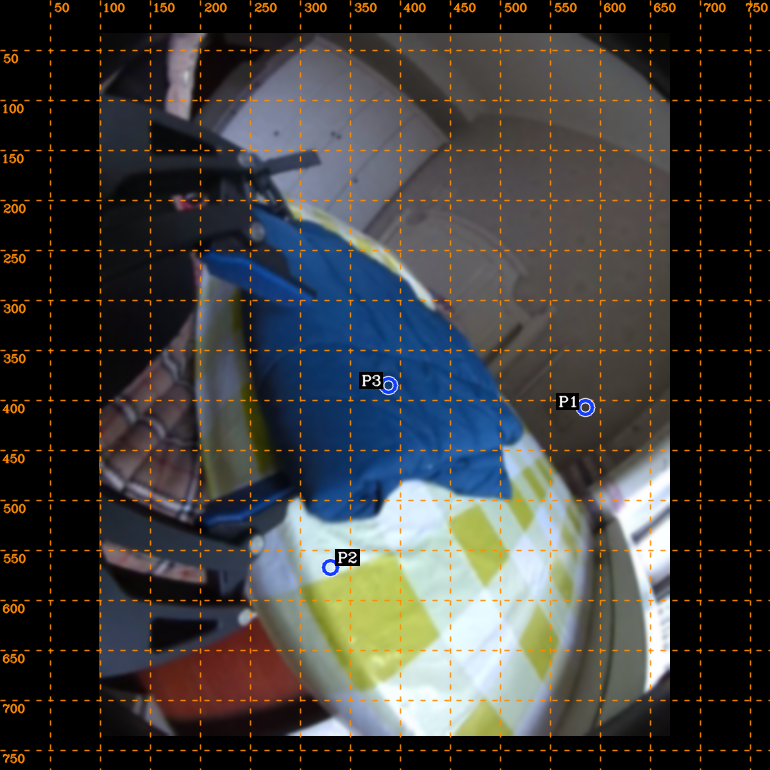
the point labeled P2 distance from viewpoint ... 10 centimetres
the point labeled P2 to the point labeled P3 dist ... 10 centimetres
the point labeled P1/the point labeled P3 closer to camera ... the point labeled P3
